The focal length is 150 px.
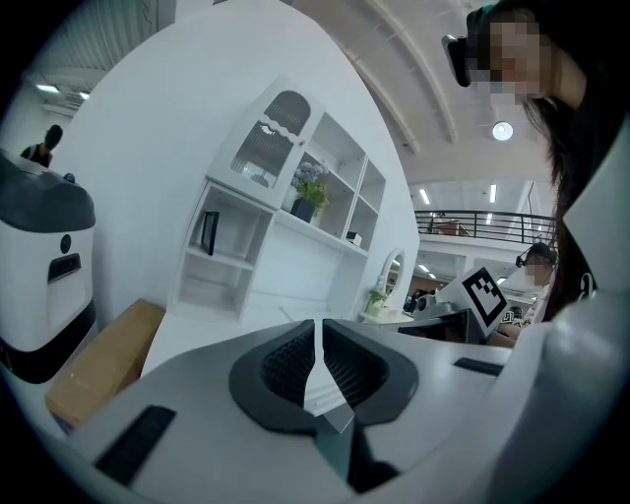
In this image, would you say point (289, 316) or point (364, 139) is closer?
point (289, 316)

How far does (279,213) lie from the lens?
61.8cm

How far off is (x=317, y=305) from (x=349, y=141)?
1.195 m

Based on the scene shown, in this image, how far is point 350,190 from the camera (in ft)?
2.834

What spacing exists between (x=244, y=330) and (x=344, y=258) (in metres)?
0.870

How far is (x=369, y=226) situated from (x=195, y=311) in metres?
1.146

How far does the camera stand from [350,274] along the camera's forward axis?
1.092m

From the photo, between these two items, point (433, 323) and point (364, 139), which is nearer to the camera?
point (433, 323)

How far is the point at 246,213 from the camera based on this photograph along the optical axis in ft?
2.418

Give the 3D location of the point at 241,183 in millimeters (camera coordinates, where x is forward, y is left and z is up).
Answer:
(489, 277, 244)

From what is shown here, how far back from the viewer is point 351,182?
36.02 inches

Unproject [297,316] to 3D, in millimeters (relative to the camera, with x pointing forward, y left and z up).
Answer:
(871, 117, -417)

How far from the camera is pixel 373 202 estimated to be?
110.1cm

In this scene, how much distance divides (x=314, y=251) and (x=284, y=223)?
31.9 centimetres

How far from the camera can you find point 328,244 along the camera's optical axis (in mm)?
1059

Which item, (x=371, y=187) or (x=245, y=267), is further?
(x=371, y=187)

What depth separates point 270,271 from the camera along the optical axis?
864 mm
